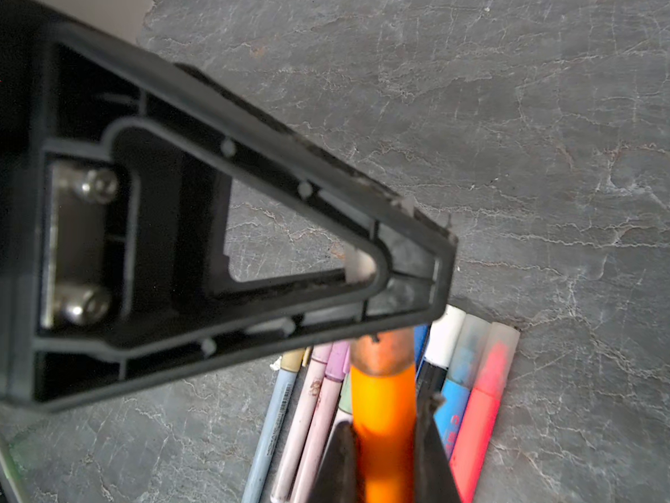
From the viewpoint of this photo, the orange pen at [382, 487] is 7.9 cm away.
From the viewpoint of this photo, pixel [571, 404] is 18.8 cm away.
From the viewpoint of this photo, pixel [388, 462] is 8.1 cm away.
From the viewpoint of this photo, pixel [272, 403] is 26.4 cm away.
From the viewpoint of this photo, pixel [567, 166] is 22.0 cm away.
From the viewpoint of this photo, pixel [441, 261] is 7.8 cm away.
